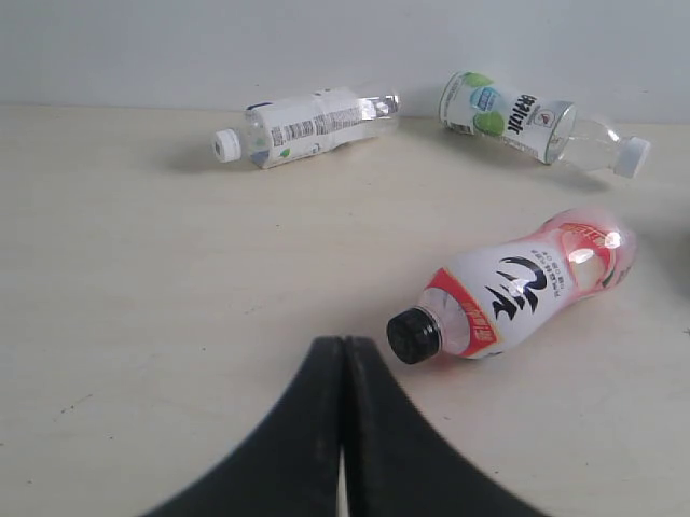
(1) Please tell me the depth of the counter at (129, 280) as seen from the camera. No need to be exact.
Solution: In this image, the depth of the counter at (129, 280) is roughly 397 mm.
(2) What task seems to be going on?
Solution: Picking up plastic bottles
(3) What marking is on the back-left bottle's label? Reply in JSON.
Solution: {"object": "back-left bottle", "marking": "barcode"}
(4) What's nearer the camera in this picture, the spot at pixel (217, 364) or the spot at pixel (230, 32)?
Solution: Between the spot at pixel (217, 364) and the spot at pixel (230, 32), the one that comes first in depth is the spot at pixel (217, 364).
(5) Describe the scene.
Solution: Three plastic bottles lie on their sides on a pale, scuffed surface. Two clear ones with labels are near the back, and a pink and white one with a black cap is closer to the camera. A dark gripper reaches in from the bottom edge.
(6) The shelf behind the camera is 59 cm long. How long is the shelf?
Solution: The shelf is 59 cm long.
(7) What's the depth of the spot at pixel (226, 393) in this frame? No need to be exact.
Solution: The distance between the lens and the spot at pixel (226, 393) is 322 mm.
